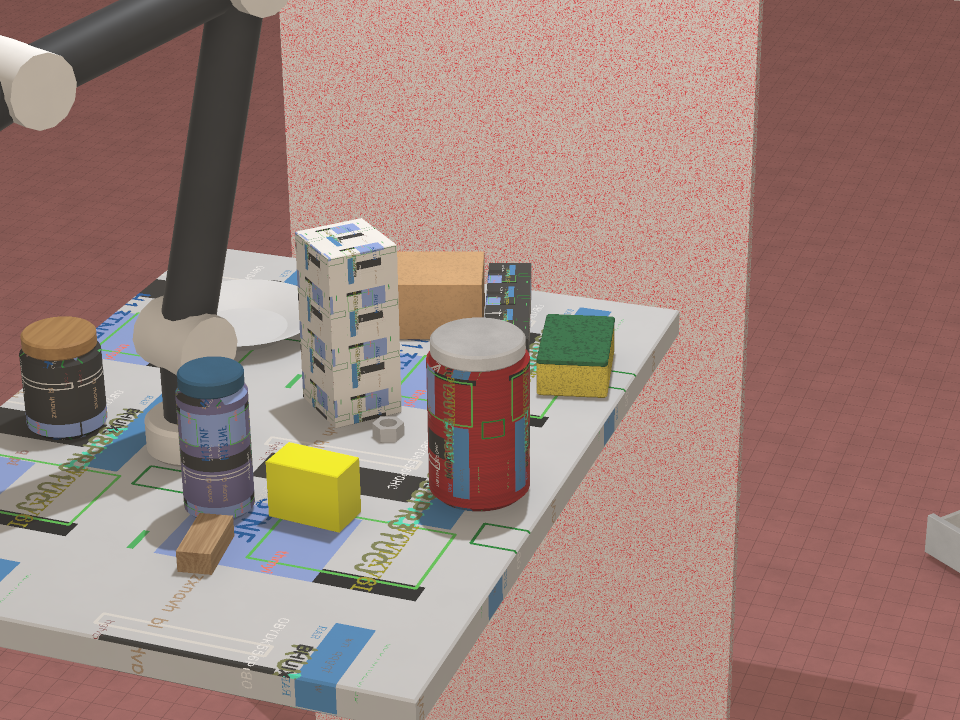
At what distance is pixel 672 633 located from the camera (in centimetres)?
278.2

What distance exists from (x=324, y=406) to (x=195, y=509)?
0.22 m

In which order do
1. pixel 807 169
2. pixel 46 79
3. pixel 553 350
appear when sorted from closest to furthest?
pixel 46 79 → pixel 553 350 → pixel 807 169

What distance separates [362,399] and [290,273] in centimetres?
36.7

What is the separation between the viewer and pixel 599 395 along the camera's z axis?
210.4 centimetres

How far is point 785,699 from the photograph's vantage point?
320.3cm

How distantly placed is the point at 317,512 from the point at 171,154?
351.0 cm

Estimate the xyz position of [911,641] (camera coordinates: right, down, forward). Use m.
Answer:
(0.655, 0.427, 3.337)

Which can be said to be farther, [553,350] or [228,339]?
[553,350]

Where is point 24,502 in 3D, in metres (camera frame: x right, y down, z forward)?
(-0.401, 0.125, 1.935)

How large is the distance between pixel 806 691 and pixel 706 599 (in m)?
0.55

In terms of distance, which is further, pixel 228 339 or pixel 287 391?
pixel 287 391

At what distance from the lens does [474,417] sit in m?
1.87

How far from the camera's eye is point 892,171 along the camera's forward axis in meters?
5.13

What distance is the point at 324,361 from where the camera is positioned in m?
2.04

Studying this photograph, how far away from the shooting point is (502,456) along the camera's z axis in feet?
6.19

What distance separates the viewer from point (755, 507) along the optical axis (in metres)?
3.71

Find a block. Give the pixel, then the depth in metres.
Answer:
(313,487), 1.873 metres
